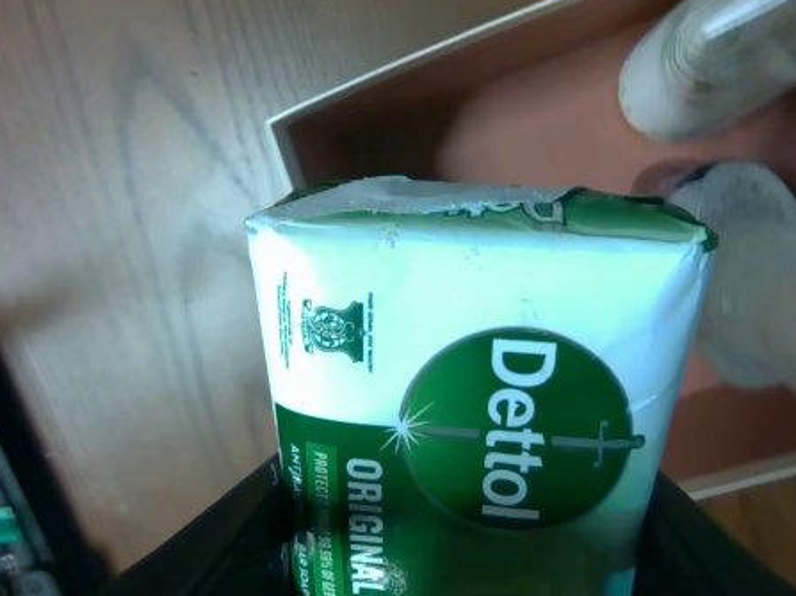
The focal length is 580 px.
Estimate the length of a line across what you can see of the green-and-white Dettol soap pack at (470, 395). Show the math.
Physical span: about 4.9 cm
Edge pixels: (273, 395), (675, 395)
Span in the image = 675 - 273 = 402 px
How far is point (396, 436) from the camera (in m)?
0.07
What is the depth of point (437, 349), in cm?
6.6
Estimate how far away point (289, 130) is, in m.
0.22
